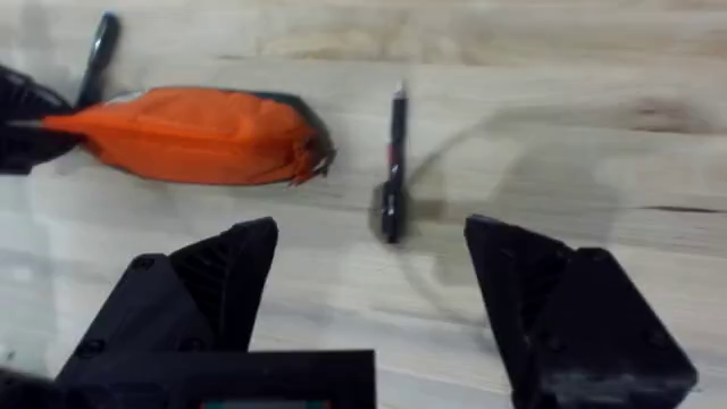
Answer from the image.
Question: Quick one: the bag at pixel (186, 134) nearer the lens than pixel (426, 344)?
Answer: Yep.

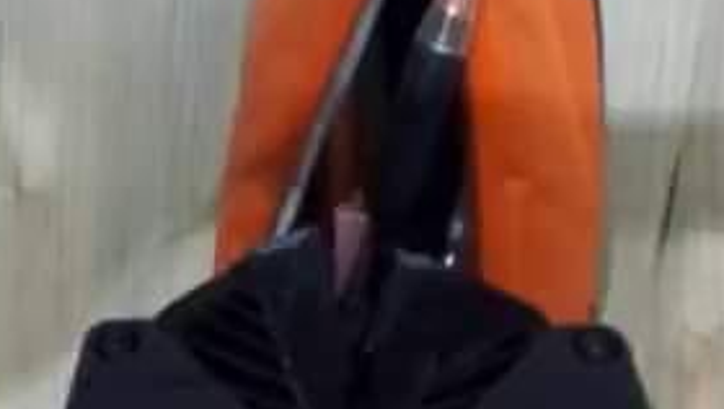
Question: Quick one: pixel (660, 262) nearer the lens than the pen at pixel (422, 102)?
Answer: Nope.

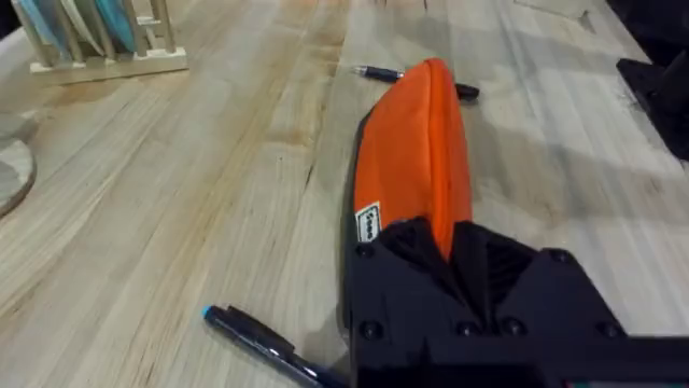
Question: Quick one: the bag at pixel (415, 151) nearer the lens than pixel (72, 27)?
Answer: Yep.

